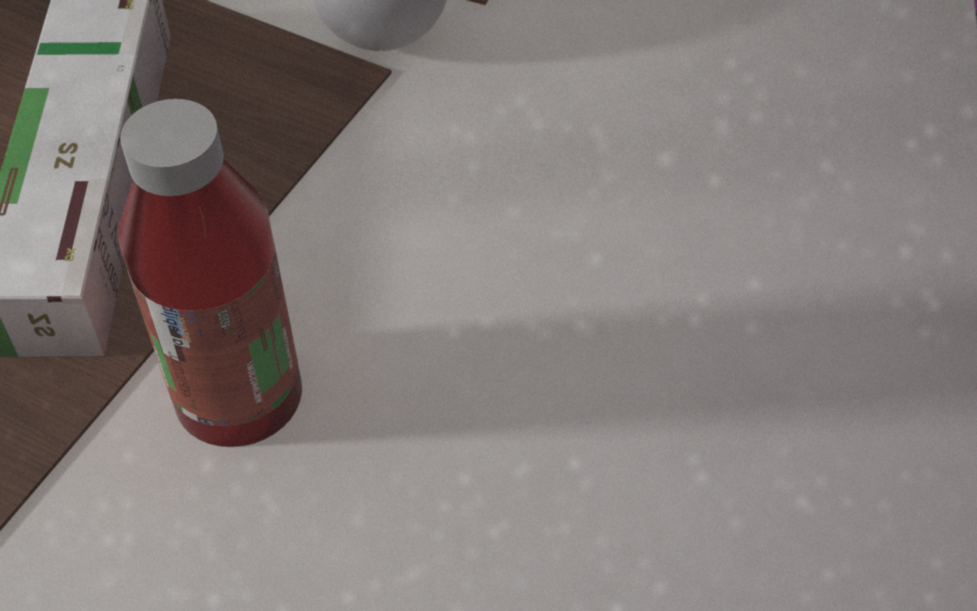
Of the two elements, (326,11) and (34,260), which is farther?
(326,11)

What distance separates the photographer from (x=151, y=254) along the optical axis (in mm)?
445

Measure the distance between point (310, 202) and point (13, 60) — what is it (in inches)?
6.91

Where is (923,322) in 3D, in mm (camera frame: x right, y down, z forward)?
(179, 7, 562)

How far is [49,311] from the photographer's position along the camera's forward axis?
52.6 cm

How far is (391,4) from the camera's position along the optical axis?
616mm

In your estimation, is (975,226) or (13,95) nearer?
(975,226)

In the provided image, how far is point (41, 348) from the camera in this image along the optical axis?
0.55m

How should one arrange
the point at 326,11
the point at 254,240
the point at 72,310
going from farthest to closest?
the point at 326,11 → the point at 72,310 → the point at 254,240

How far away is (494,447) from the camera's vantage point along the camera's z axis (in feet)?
1.73

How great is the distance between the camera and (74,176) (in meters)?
0.56

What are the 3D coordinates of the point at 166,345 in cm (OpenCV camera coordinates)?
(-11.4, 1.4, 48.1)

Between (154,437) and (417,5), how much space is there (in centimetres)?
23.0

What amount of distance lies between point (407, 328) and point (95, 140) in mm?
153

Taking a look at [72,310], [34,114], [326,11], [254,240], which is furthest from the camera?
[326,11]

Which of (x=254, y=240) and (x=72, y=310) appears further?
(x=72, y=310)

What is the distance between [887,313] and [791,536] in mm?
116

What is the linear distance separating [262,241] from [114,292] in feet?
0.44

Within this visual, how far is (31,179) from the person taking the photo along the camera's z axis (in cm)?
55.7

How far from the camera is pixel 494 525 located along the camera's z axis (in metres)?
0.51

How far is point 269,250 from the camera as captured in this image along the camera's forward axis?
1.533 ft

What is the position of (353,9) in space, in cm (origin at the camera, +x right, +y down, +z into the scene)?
(-6.1, -13.4, 61.8)

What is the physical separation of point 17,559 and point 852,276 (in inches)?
13.80
